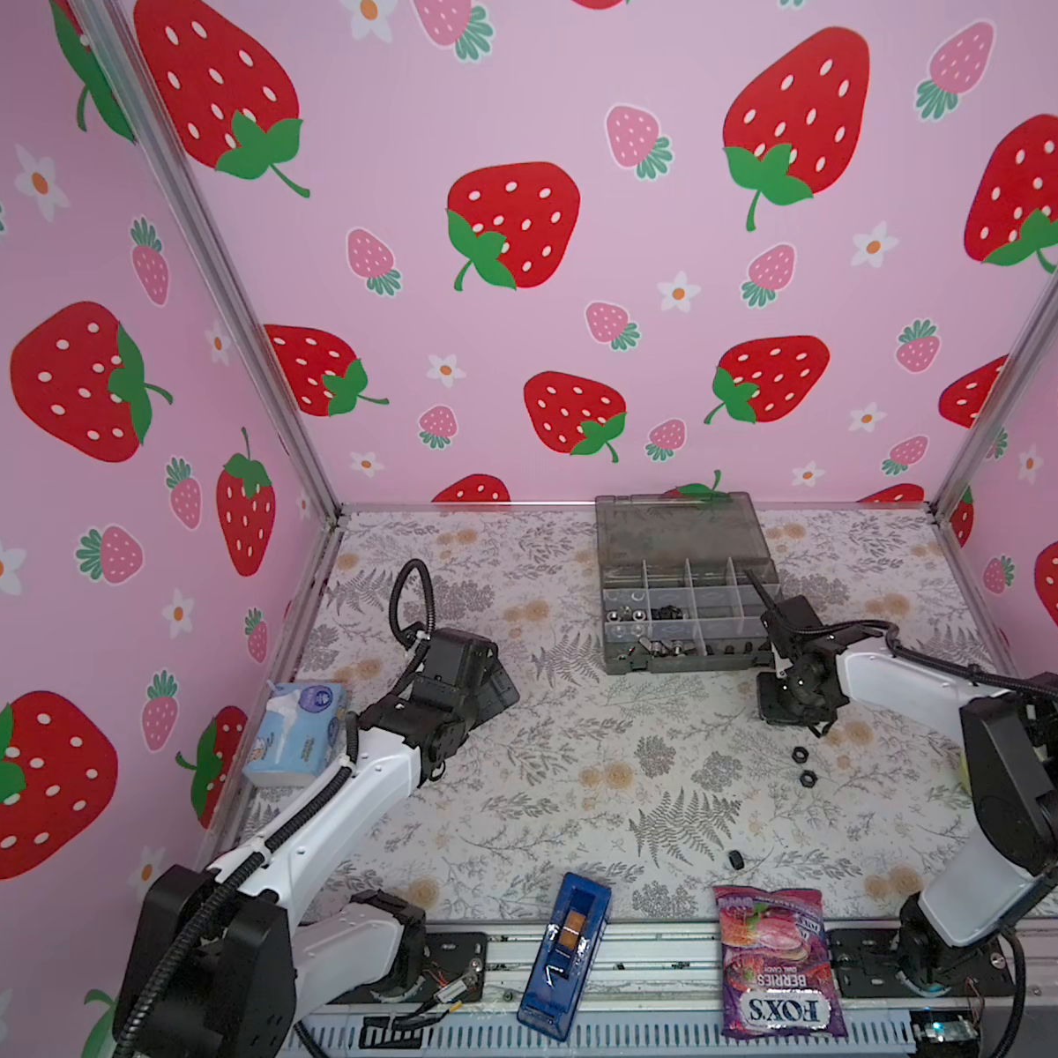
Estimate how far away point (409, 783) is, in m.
0.57
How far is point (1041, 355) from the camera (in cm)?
99.0
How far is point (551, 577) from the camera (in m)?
1.13
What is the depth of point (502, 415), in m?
1.12
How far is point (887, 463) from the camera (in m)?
1.21
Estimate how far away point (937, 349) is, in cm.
102.5
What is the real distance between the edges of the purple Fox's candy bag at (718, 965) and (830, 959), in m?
0.13
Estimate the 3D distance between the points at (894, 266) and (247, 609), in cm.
109.1
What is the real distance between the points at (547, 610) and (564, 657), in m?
0.10
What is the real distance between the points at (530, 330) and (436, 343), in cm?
15.2
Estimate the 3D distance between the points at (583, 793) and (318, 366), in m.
0.78
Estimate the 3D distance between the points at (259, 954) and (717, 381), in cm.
95.5
